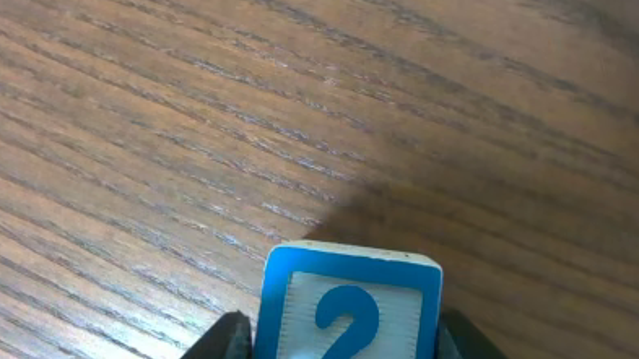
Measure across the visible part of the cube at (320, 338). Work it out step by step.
True size ~ 2.8 cm
Edges: (258, 330), (432, 353)
Size in the image = sqrt((432 - 258)**2 + (353 - 330)**2) = 176 px
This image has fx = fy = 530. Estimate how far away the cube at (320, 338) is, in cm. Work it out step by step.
Depth = focal length * true size / size in the image = 530 * 2.8 / 176 = 8.4 cm
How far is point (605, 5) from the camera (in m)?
0.12
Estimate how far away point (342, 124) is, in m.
0.12
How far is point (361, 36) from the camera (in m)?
0.12
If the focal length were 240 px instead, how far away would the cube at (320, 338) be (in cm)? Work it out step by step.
Depth = focal length * true size / size in the image = 240 * 2.8 / 176 = 3.8 cm
